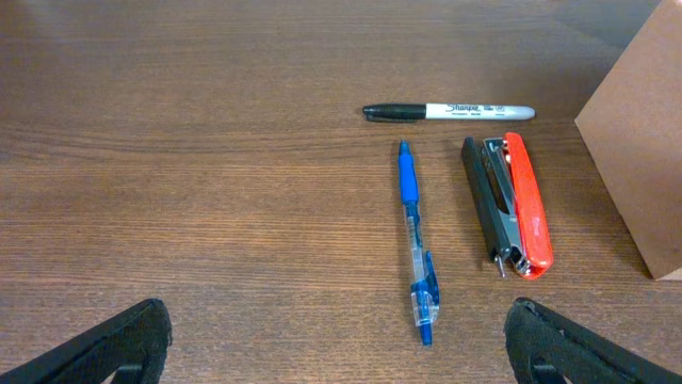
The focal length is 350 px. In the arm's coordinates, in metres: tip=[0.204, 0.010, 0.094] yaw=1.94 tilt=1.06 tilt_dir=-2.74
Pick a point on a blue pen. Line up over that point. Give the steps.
Blue pen: pixel (424, 284)
Where the gripper would land: (348, 371)
Offset right in the picture ≈ 0.044 m
Offset up in the picture ≈ 0.044 m
Picture right, in the arm's axes = (cos(yaw), sin(yaw)) = (cos(1.94), sin(1.94)) = (-0.361, 0.933)
Picture up, in the arm's axes = (-sin(yaw), cos(yaw)) = (-0.933, -0.361)
Move = offset right * picture right + offset up * picture up = 0.044 * (-0.361, 0.933) + 0.044 * (-0.933, -0.361) = (-0.057, 0.025) m
Target = tip + move = (0.204, 0.010) + (-0.057, 0.025) = (0.147, 0.035) m
Length of the move = sqrt((-0.057)^2 + 0.025^2) = 0.062 m
Already lined up (within 0.02 m)? 0.062 >= 0.02, so no
